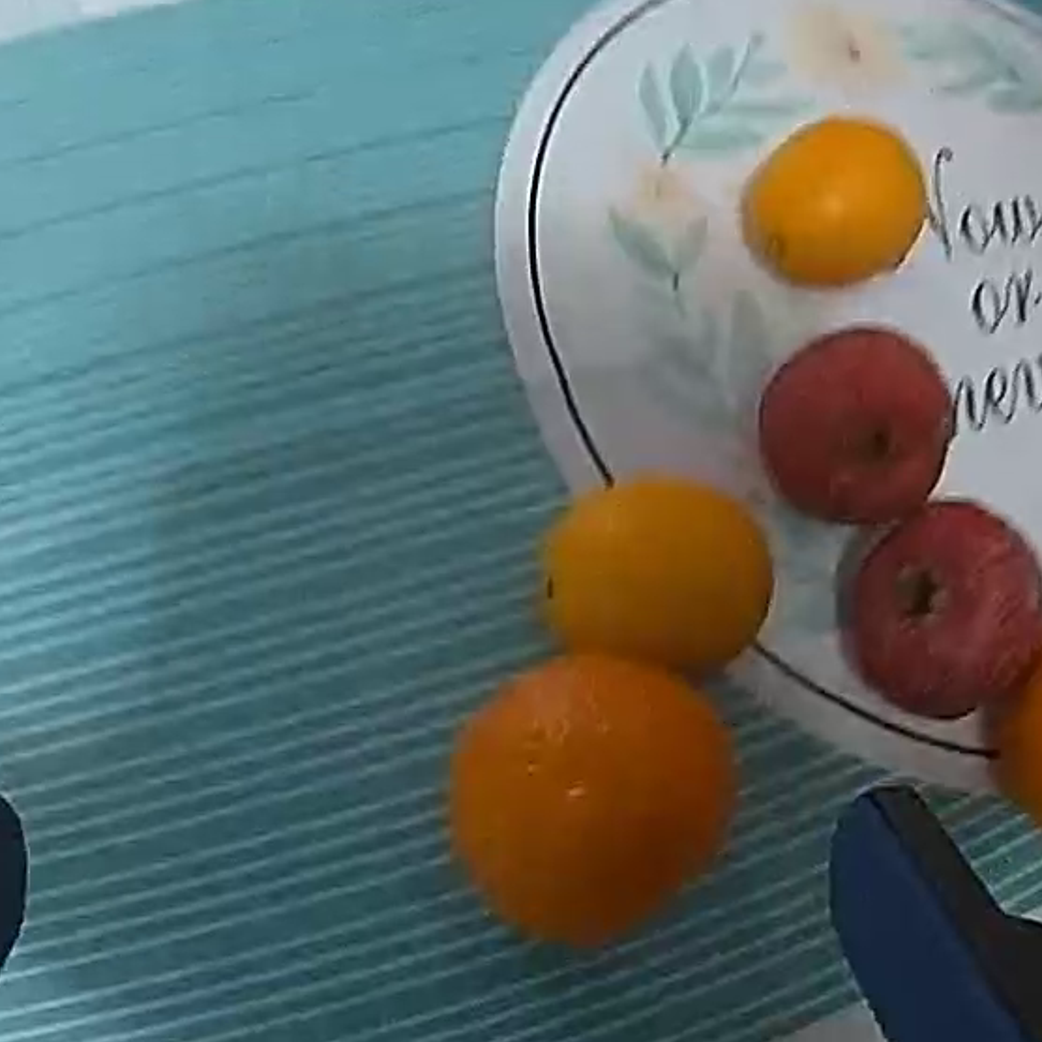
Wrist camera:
Prompt: If the camera rolled a half turn around its lens axis, which side of the image would the red apple near (851, 420) be on, left or right?
1. right
2. left
Response: 2

Prompt: Which way, leftward or rightward in the camera's view, must the small yellow orange near (842, 201) be slid to knock into the rough orange near (591, 784)?
1. rightward
2. leftward
Response: 2

Prompt: For a person standing opposite the camera and facing it, which side of the small yellow orange near (842, 201) is the rough orange near (591, 784) on from their point of view, right or left?
1. left
2. right
Response: 2

